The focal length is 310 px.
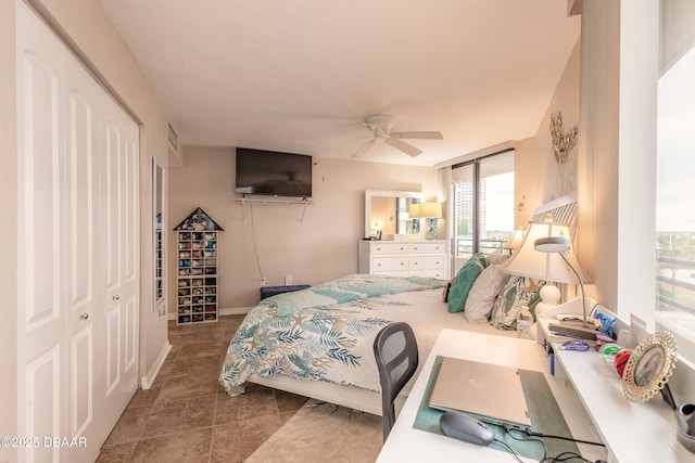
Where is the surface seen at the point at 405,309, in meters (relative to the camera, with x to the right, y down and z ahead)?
(0.43, 0.58, 2.35)

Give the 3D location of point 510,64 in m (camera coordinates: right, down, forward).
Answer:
(1.14, -1.17, 2.20)

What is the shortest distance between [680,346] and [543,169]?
2.70 metres

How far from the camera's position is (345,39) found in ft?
6.29

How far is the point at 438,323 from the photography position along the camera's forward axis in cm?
206

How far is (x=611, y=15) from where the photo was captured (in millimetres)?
1194

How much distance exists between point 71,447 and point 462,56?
302 cm

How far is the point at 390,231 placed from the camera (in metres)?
5.46

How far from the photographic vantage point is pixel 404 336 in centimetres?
129

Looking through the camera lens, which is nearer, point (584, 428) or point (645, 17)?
point (584, 428)

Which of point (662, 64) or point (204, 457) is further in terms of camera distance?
point (204, 457)

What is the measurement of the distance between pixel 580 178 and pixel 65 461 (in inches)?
110

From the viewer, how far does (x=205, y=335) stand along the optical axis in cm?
370

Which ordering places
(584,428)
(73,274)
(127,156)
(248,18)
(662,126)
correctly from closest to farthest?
(584,428), (662,126), (73,274), (248,18), (127,156)

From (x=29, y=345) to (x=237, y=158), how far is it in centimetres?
362

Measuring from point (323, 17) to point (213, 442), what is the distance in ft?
8.29

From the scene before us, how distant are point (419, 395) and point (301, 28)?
1.95 m

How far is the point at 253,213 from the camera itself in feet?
15.4

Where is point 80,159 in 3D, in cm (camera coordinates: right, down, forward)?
(-128, -34, 151)

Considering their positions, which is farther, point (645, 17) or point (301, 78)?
point (301, 78)

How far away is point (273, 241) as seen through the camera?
4793 mm

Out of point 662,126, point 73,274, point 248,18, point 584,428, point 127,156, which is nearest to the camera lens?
point 584,428

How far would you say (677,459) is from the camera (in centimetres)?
61
